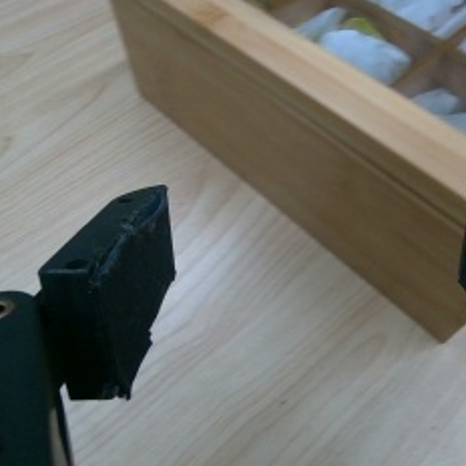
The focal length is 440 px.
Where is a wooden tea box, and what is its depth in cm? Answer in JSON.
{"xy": [364, 167], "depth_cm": 15.7}
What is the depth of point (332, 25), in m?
0.204
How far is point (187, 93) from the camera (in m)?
0.222
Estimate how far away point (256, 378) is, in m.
0.184
